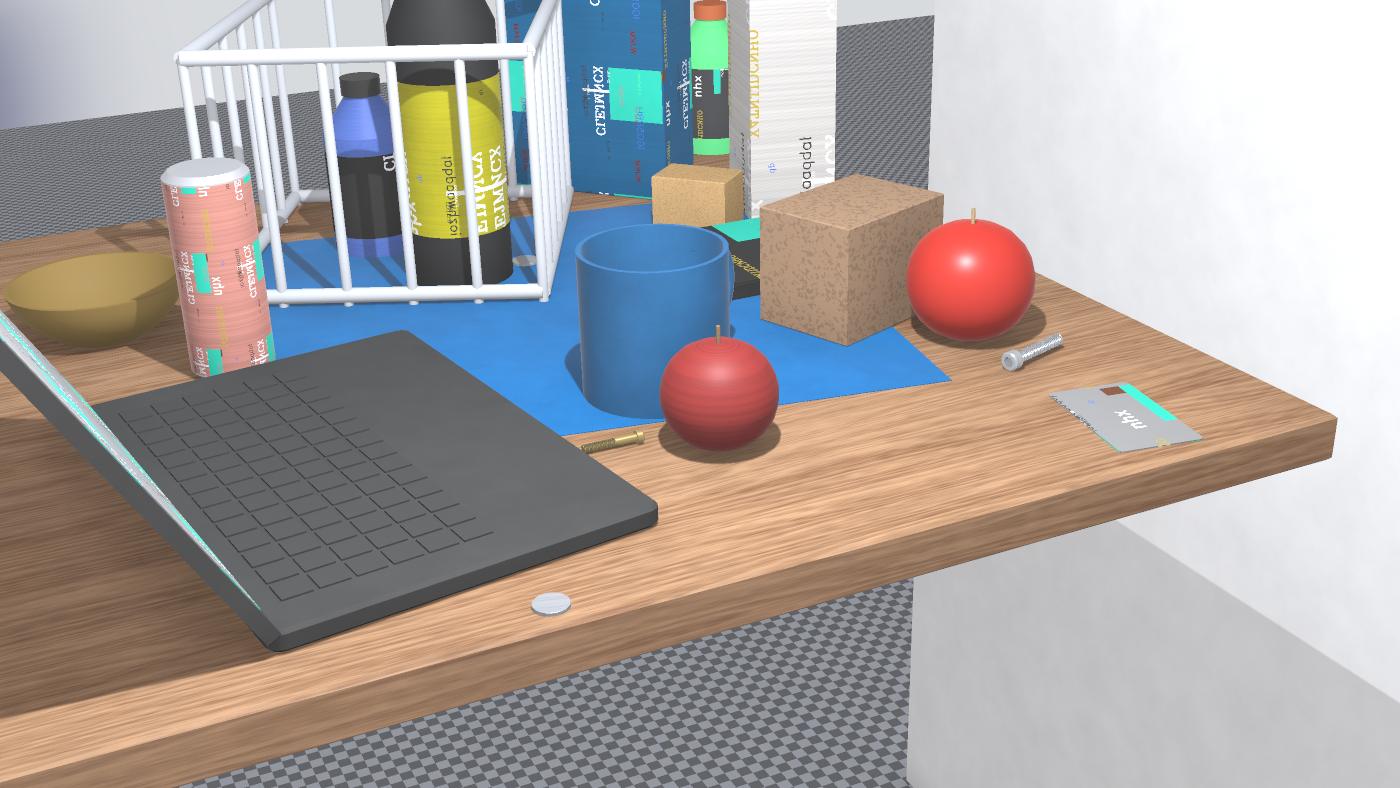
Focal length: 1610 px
What's the camera's distance to the box located at x=843, y=256, in cm? -> 103.0
What distance separates the coin located at x=551, y=604 from the camera, in cm? -> 76.4
Check whether the distance from the camera to the surface at x=814, y=175 exceeds 200 cm. Reply YES or NO. -> NO
